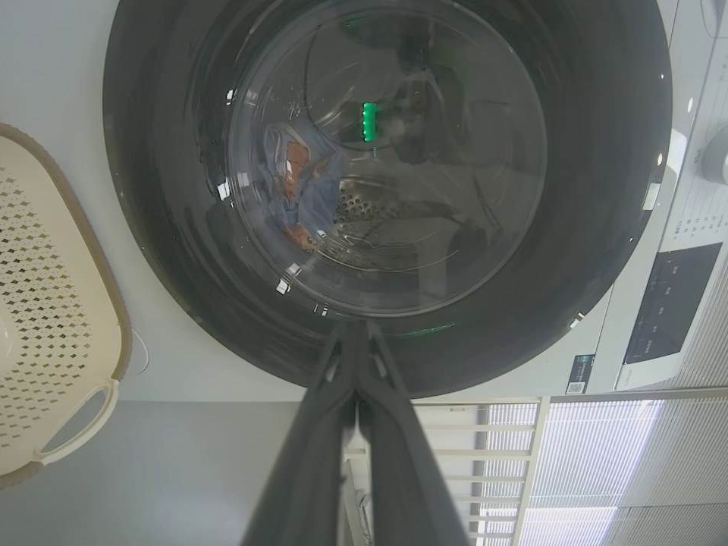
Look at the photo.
Check the photo: how much farther is point (69, 158) than point (562, 137)? Give it in mm. No need to be exact. Write numbers in words.
sixty-one millimetres
camera to point (434, 206) longer than camera to point (538, 110)? Reply YES or NO.
YES
Is point (68, 279) more distant from the camera than 200 millimetres? Reply YES or NO.
YES
Judging by depth only, is point (649, 158) nearer to the viewer than point (7, 387)? Reply YES or NO.
YES
how far point (7, 387) from point (434, 206)
Give it in mm. No need to be exact. Write numbers in words.
five hundred fourteen millimetres
